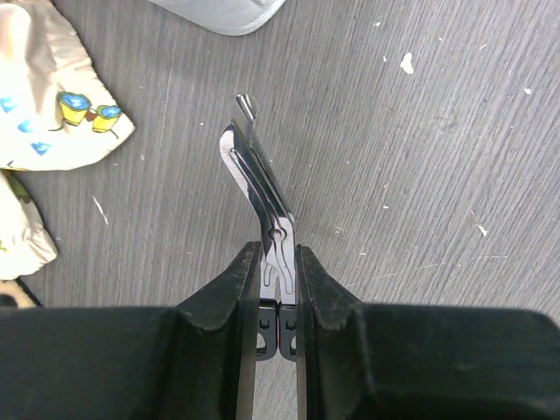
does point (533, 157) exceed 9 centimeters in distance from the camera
Yes

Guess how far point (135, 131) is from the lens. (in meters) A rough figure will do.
0.24 meters

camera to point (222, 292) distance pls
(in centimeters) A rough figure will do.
9 centimeters

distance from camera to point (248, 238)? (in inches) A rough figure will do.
10 inches

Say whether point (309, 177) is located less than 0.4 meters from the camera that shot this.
Yes

